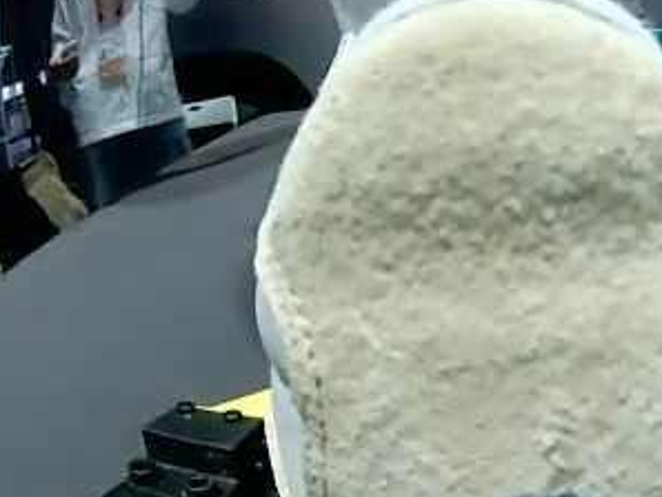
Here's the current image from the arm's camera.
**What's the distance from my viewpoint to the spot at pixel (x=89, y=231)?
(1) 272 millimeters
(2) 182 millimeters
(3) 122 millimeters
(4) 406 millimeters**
(4) 406 millimeters

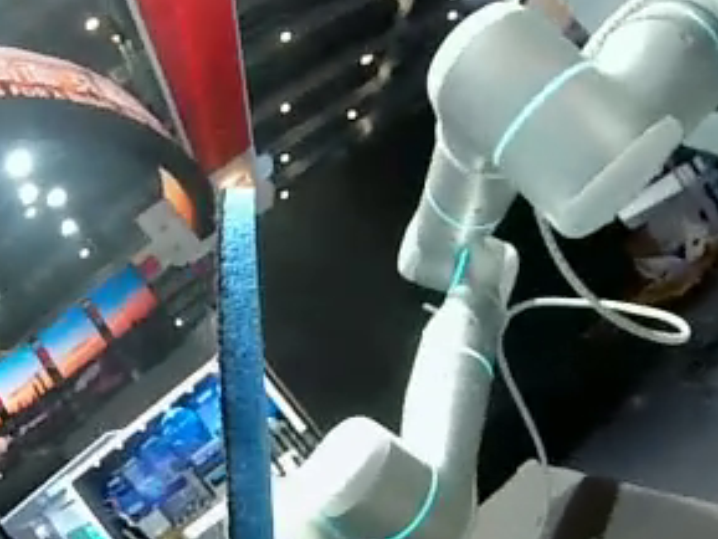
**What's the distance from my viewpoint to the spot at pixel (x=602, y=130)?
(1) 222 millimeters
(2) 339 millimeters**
(2) 339 millimeters

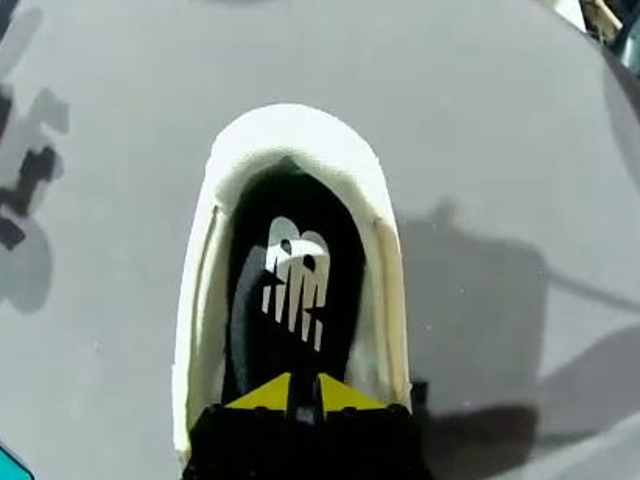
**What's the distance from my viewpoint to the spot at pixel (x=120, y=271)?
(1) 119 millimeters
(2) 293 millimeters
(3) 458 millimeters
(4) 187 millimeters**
(4) 187 millimeters

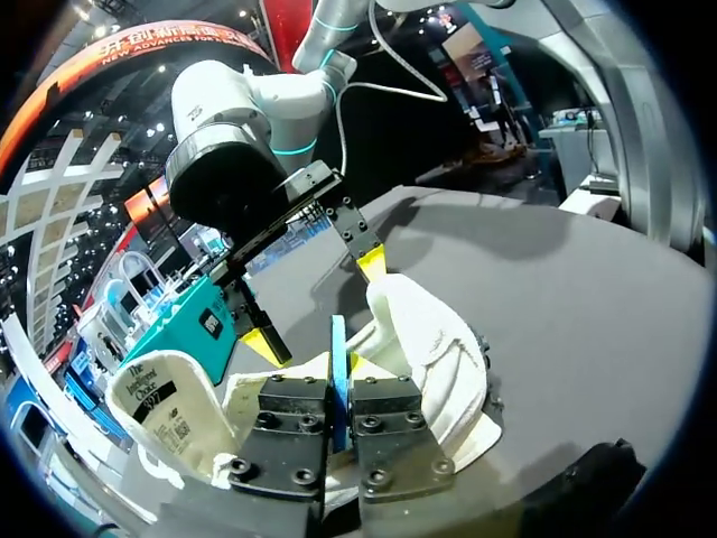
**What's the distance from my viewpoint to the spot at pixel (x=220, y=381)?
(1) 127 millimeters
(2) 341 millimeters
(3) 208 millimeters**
(2) 341 millimeters

